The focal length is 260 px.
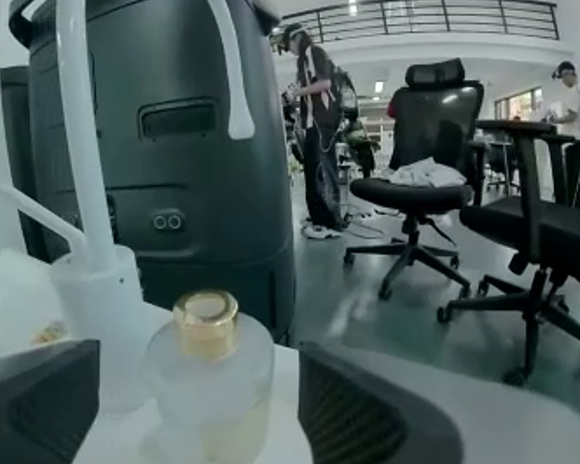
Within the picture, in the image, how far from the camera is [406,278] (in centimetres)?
132.8

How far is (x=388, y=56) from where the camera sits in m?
4.13

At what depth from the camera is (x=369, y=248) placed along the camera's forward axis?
1402 millimetres

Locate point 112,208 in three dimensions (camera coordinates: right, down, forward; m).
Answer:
(-0.285, -0.037, 0.359)

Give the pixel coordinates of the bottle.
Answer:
[214,398]

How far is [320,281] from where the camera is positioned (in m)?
1.30

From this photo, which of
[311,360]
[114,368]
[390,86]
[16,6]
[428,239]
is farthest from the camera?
[390,86]

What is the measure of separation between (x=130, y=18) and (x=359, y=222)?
203.5cm

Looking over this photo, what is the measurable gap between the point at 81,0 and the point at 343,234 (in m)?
1.87

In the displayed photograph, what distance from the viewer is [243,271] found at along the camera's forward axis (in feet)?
1.39

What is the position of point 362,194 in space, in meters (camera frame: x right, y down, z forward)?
(0.310, -0.155, 1.158)

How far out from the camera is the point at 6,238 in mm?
294

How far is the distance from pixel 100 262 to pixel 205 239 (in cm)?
29.1

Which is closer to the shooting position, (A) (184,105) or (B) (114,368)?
(B) (114,368)

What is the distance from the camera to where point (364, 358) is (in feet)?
0.27

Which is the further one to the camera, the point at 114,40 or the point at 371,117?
the point at 371,117

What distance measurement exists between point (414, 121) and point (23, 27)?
63.99 inches

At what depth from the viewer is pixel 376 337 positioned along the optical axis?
965 millimetres
